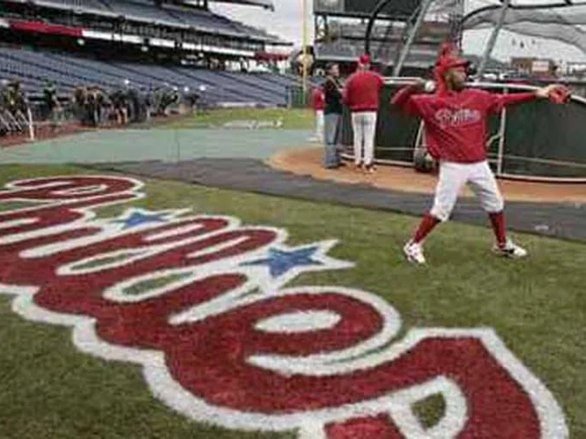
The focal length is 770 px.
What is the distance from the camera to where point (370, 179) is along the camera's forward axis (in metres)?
11.5

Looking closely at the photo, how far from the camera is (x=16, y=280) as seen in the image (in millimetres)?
6015

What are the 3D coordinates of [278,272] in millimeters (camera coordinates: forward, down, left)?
(6153, 423, 114)

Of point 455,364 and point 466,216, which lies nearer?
point 455,364

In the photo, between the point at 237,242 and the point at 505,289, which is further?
the point at 237,242

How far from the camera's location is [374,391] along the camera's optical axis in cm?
396

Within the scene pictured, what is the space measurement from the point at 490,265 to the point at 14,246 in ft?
14.2

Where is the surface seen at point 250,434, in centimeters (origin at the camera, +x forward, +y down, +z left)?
(350, 98, 19)

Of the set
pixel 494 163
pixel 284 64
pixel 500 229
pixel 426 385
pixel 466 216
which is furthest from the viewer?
pixel 284 64

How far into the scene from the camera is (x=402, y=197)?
9.73 metres

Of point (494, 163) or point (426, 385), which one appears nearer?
point (426, 385)

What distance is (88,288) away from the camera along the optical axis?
5.79 m

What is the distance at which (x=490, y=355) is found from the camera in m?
4.41

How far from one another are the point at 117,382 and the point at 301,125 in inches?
957

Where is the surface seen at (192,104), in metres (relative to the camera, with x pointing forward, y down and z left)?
(39.47, -5.92, 5.14)

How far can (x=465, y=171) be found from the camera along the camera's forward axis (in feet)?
20.9

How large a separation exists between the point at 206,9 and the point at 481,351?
2351 inches

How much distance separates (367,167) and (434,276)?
6556 mm

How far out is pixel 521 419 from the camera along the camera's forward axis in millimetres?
3628

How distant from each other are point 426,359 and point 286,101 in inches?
1778

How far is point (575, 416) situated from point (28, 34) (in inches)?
1689

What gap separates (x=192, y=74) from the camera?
1995 inches

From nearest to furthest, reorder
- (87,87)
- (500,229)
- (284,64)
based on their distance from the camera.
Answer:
(500,229)
(87,87)
(284,64)
